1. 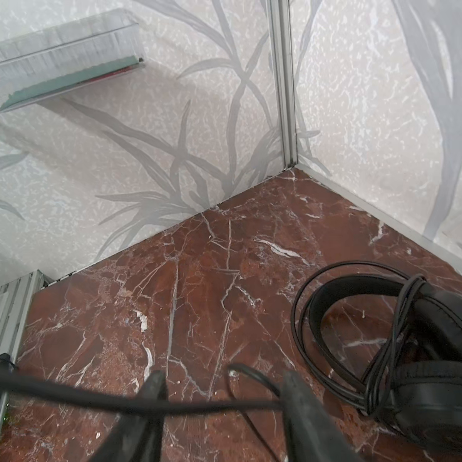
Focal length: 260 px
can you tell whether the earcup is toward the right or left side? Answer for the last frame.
Right

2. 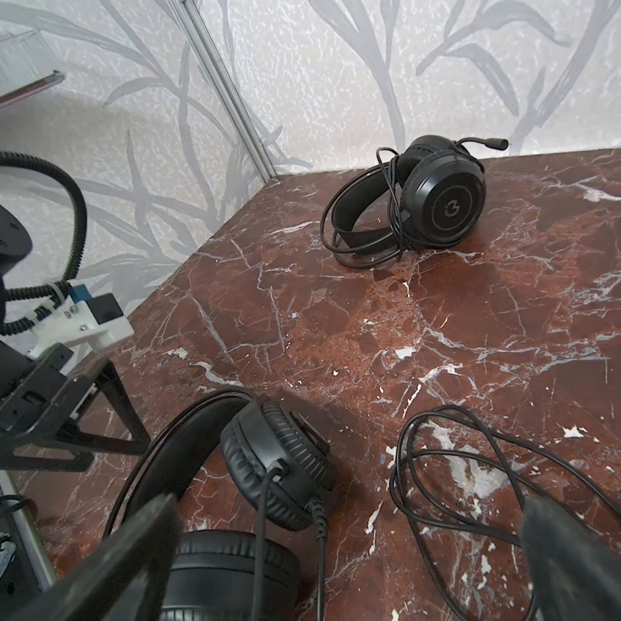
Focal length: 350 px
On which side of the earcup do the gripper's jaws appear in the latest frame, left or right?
Right

